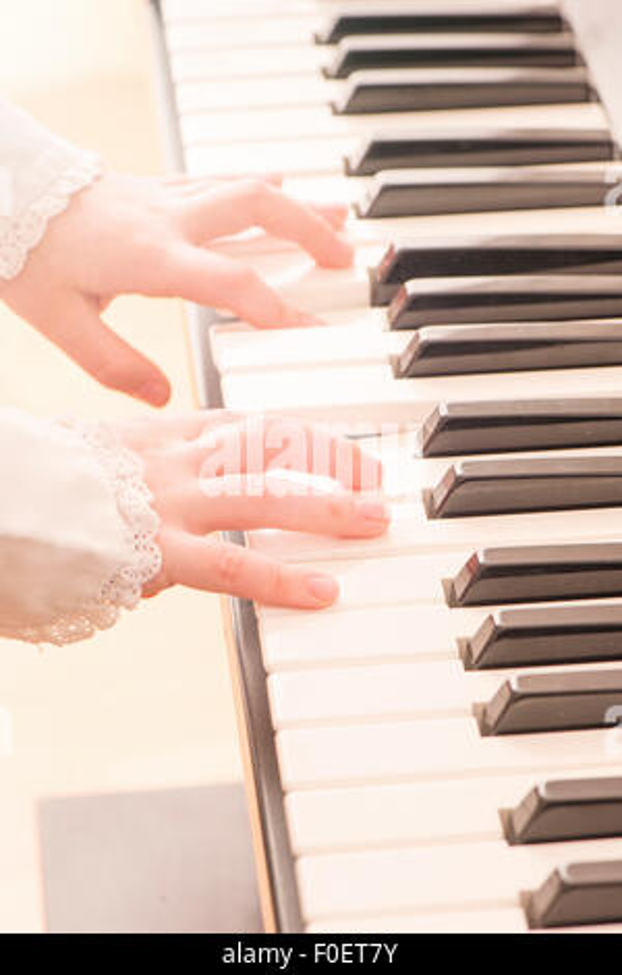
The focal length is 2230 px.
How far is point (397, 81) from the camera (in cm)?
76.9
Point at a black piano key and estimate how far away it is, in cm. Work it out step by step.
Position in the image: (459, 90)
Edges: (330, 104), (589, 84)
Span in pixels = √((589 - 330)² + (104 - 84)²) = 260 px
Actual span ≈ 9.0 cm
Distance = focal length × actual span / span in pixels = 2230 × 9.0 / 260 = 77.2 cm
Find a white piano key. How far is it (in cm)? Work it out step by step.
Position in the image: (368, 123)
Edges: (181, 127), (604, 115)
Span in pixels = √((604 - 181)² + (127 - 115)²) = 423 px
Actual span ≈ 14.5 cm
Distance = focal length × actual span / span in pixels = 2230 × 14.5 / 423 = 76.4 cm
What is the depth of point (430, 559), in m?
0.629
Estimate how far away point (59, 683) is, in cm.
85.7
